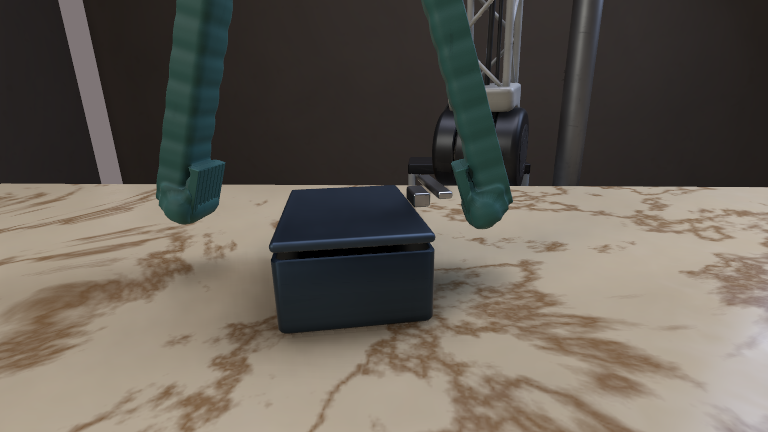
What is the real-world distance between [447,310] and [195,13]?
0.241m

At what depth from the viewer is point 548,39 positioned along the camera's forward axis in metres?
1.799

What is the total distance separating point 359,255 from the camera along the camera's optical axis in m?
0.207

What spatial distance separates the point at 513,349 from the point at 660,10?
7.104ft

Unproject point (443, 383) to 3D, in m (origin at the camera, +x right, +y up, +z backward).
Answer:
(0.027, -0.077, -0.176)

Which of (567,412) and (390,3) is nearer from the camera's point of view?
(567,412)

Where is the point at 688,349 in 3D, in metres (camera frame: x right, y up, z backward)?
(0.156, -0.068, -0.196)

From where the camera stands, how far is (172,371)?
18.7 cm

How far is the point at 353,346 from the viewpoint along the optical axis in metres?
0.203

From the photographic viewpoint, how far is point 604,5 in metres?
1.737

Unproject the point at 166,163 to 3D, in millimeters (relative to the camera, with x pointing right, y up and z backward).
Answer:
(-152, 37, -268)

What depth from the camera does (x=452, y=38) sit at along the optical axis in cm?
22.8

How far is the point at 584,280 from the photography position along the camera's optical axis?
0.272 m

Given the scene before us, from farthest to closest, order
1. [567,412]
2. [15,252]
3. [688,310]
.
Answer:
[15,252] → [688,310] → [567,412]

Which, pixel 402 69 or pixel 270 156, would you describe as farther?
pixel 270 156

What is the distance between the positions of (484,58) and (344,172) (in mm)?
906

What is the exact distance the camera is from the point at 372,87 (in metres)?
1.940

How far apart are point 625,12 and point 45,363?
2232mm

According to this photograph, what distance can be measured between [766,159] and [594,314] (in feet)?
7.865

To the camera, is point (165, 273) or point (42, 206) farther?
point (42, 206)

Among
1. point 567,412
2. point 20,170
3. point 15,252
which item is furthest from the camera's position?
point 20,170

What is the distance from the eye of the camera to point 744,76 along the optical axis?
5.786 ft

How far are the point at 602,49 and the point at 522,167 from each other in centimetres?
152.5
